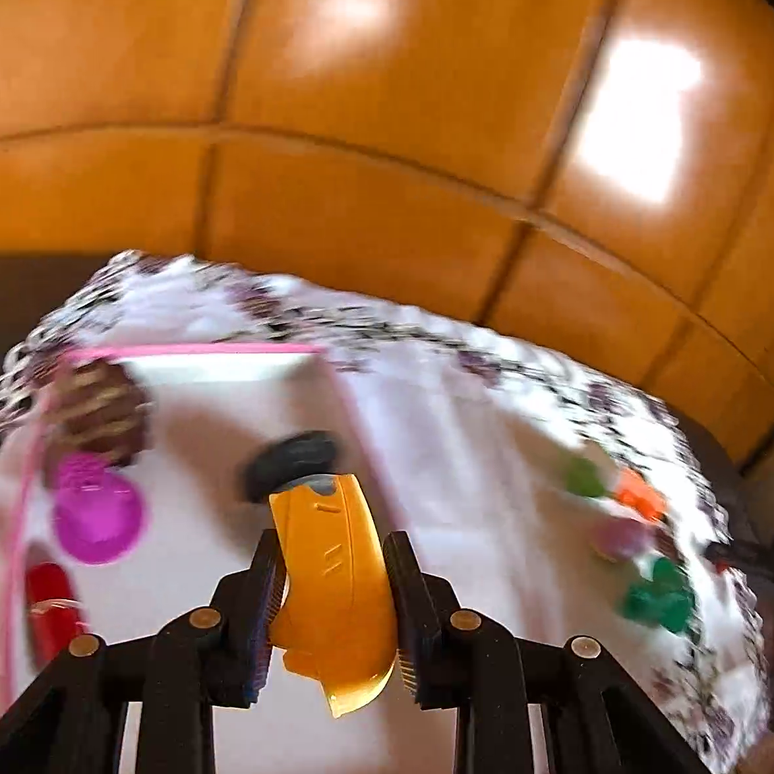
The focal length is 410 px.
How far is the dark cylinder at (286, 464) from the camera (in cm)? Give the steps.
Physical span ~ 4.8 cm
Edges: (242, 483), (336, 444)
Span in the image = sqrt((336 - 242)**2 + (483 - 444)**2) = 102 px
Depth = focal length * physical span / span in the image = 410 * 4.8 / 102 = 19.3 cm
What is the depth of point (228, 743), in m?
0.131
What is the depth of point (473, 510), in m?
0.263
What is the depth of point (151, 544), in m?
0.188
